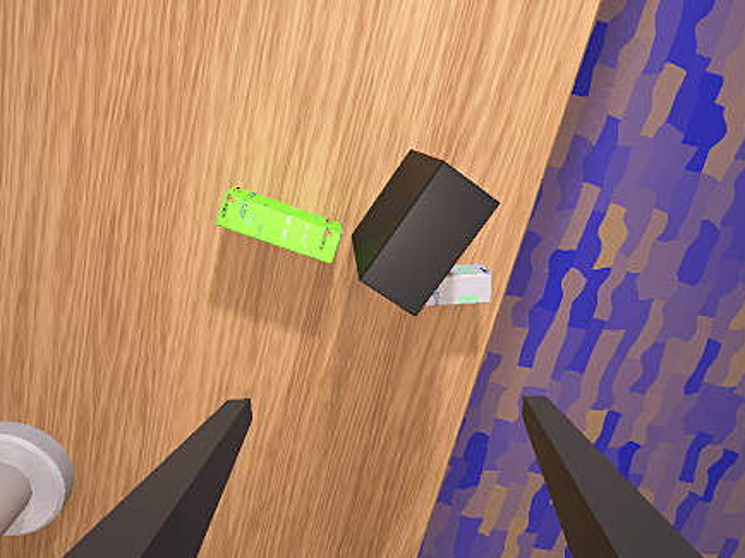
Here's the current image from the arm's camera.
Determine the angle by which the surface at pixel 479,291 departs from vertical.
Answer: 90°
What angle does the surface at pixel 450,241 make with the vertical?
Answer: 90°
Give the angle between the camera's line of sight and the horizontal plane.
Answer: 74°
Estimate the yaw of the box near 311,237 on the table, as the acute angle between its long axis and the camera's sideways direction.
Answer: 20°
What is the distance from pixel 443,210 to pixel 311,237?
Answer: 4 in
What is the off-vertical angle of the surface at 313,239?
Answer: 90°
